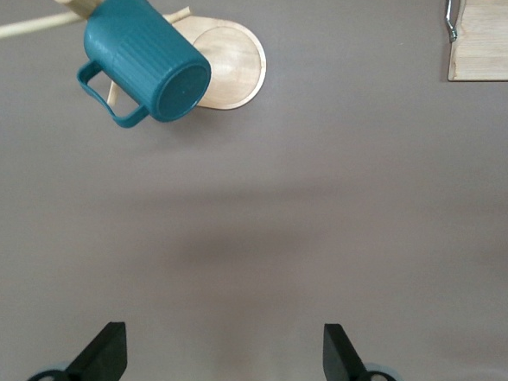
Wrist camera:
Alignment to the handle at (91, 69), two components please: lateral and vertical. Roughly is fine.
left: 14 cm, up: 18 cm
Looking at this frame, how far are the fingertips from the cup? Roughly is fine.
roughly 25 cm
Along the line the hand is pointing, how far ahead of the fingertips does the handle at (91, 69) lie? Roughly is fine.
roughly 17 cm
